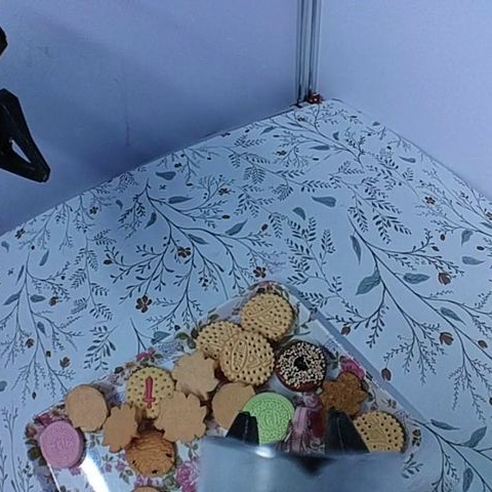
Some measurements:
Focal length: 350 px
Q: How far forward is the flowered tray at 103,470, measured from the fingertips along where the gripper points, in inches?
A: 2.2 in
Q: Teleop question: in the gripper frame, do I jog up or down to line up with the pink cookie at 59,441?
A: down
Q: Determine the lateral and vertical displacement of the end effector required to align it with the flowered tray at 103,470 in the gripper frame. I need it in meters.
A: 0.157 m to the left and 0.177 m down
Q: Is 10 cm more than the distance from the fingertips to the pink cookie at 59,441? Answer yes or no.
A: no
